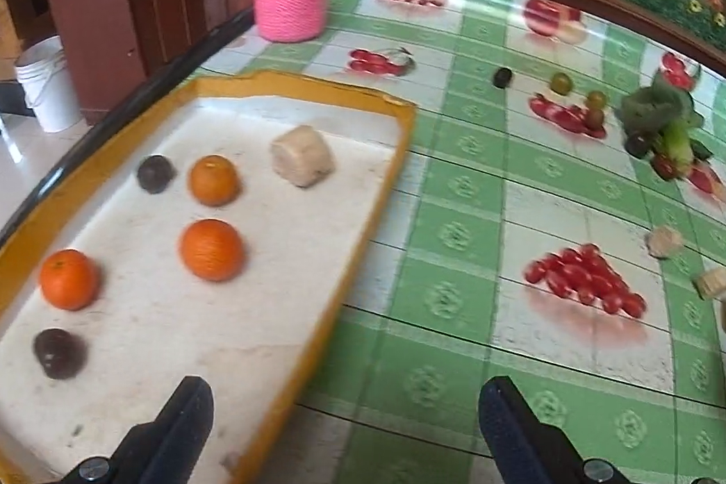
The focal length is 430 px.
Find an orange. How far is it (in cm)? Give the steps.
Position in the image: (213, 251)
Opposite edges: (212, 219), (212, 281)
Apparent size = 281 - 219 = 62 px
Real size: about 3.2 cm
Distance from the camera = focal length * real size / apparent size = 430 * 3.2 / 62 = 22.2 cm
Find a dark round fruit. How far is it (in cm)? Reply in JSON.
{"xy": [59, 352], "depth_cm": 17.7}
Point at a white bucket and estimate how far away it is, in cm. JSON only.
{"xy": [39, 69], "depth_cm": 125.4}
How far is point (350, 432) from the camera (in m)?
0.18
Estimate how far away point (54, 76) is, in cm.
131.3
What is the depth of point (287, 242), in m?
0.25
